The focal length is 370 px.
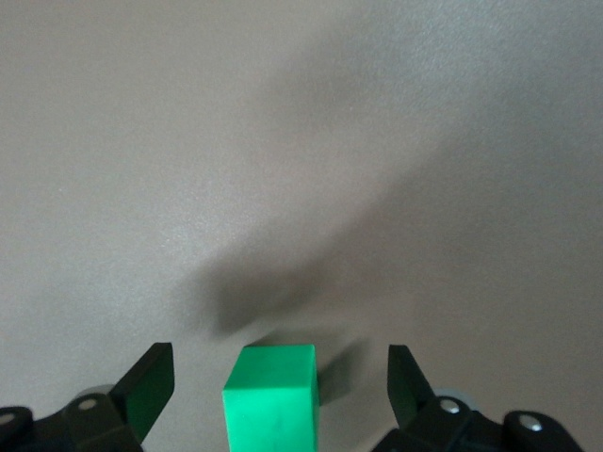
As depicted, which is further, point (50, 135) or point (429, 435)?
point (50, 135)

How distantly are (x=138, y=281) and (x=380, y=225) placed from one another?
0.121 metres

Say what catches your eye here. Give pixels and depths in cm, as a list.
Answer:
- green cube (271,389): 14.9 cm

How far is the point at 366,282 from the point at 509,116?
0.096 m

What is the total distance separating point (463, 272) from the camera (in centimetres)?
16.9

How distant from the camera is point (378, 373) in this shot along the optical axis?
18.0 cm

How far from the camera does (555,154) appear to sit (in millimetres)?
158

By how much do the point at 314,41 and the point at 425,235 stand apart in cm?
9.9

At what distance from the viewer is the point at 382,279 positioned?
172 millimetres

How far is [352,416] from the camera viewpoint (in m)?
0.185

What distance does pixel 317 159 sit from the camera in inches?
6.51

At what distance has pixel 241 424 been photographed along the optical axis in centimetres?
15.2

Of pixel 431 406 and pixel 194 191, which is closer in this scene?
pixel 431 406

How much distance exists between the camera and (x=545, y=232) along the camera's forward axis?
0.535ft

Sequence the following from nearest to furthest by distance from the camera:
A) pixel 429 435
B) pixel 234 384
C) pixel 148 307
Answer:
pixel 429 435, pixel 234 384, pixel 148 307

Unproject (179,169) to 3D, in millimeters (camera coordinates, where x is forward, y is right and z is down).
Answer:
(170, -58, -28)

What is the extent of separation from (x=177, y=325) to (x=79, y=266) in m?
0.057

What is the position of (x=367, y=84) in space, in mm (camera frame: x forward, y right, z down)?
(158, 28, -64)
